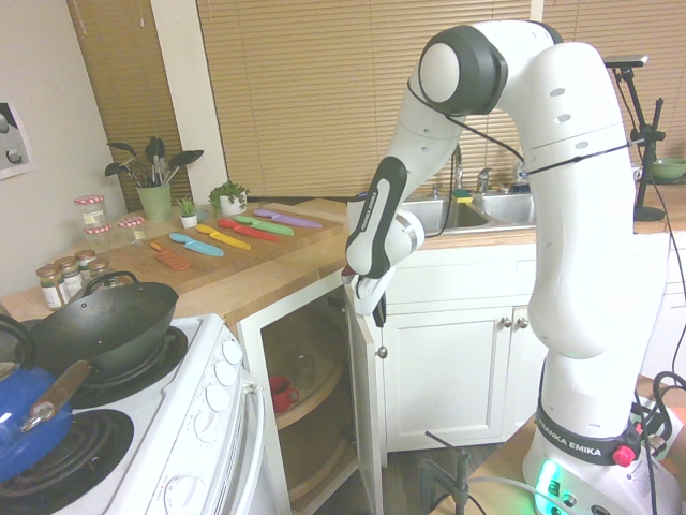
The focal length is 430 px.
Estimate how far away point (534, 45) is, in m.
0.538
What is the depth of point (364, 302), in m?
0.940
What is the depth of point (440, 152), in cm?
69.7
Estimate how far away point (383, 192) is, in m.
0.735
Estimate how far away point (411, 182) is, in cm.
71.6
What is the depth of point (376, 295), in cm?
99.2
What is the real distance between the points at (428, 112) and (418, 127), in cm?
2.9
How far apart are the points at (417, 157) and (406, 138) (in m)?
0.035
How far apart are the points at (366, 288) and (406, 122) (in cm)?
38.1
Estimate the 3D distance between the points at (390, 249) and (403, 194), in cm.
12.7
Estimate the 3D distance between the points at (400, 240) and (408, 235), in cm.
2.7
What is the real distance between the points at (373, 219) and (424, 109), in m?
0.208
